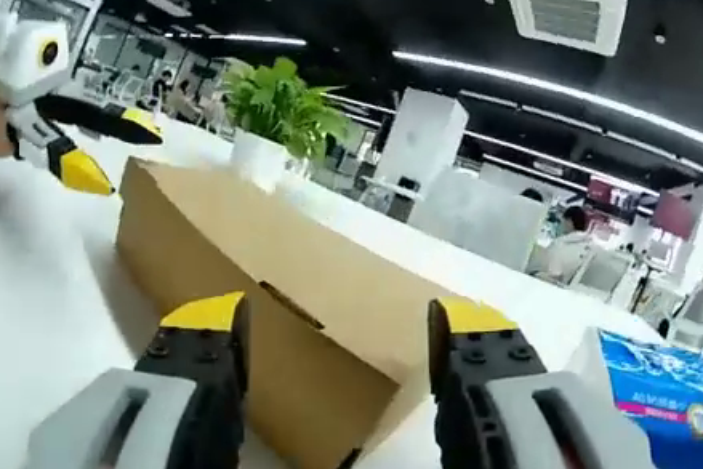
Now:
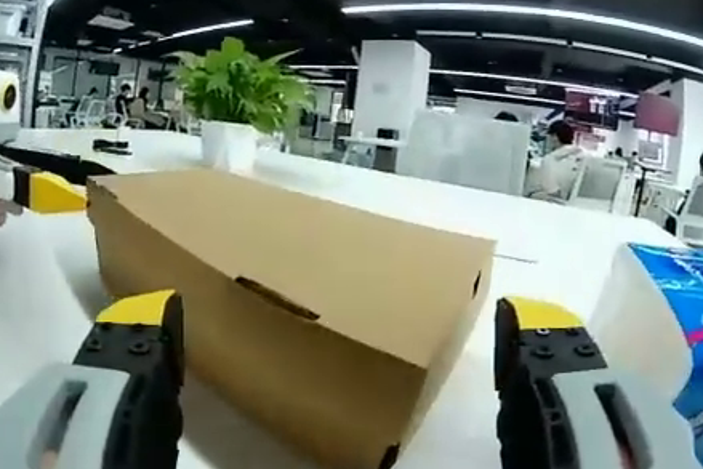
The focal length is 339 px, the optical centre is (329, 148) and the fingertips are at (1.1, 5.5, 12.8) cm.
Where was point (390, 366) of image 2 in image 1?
[369, 377]
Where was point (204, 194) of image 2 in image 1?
[229, 199]
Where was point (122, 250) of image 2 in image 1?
[146, 230]
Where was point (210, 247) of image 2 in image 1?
[236, 249]
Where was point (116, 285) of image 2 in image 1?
[132, 261]
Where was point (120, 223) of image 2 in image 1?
[154, 206]
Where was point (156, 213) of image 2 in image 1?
[188, 206]
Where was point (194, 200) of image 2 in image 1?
[220, 203]
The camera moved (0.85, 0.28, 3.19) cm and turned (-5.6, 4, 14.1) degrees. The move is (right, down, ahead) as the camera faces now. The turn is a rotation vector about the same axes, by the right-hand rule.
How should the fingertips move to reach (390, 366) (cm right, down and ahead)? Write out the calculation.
Match in image 1: (369, 377)
Lens distortion: significant, but it mostly cancels in the depth
Corrected for the turn = (369, 377) rotated by (5.6, -4, -14.1) degrees = (391, 317)
Shift in y = 317 - 366 = -49 px
Pixels from centre = 317 - 148 = 169 px
Depth = (focal length * move down - pixels from centre * move ahead) / shift = (339 * 0.28 - 169 * 3.19) / (-49) = (94.92 - 539.11) / (-49) = -444.19 / (-49) = 9.1 cm
Right of the camera ~ 1.9 cm
Down from the camera ~ 7.0 cm
Offset = (right, down, depth) - fingertips = (1.9, 7.0, 9.1) - (1.1, 5.5, 12.8) = (0.8, 1.5, -3.7) cm
Between the fingers? maybe
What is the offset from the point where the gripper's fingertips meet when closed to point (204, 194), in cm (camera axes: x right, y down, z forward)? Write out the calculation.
Match in image 1: (229, 199)
Lens distortion: too large to triangulate
Depth by eye ~ 23.1 cm
Right of the camera ~ -9.1 cm
Down from the camera ~ 3.3 cm
Offset = (right, down, depth) - fingertips = (-9.1, 3.3, 23.1) - (1.1, 5.5, 12.8) = (-10.2, -2.2, 10.3) cm
Between the fingers? no
